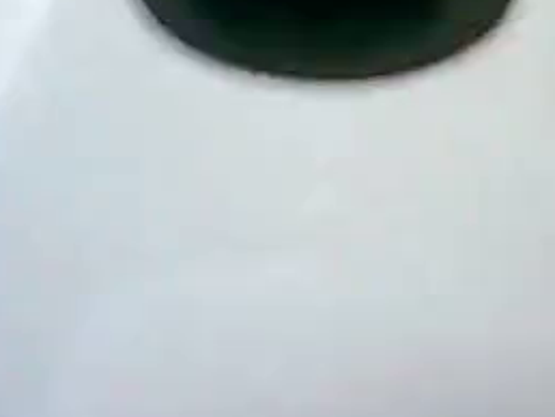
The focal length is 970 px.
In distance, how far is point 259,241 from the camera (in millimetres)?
220

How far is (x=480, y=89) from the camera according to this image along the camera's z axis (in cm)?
19.1

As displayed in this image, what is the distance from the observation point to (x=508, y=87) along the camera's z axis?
0.19 metres

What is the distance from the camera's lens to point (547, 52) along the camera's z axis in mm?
184

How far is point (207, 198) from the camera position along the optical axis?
0.22m

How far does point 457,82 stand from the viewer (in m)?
0.19

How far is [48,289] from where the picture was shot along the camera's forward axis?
0.772ft

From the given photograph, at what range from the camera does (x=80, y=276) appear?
232mm

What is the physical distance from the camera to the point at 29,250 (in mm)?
230
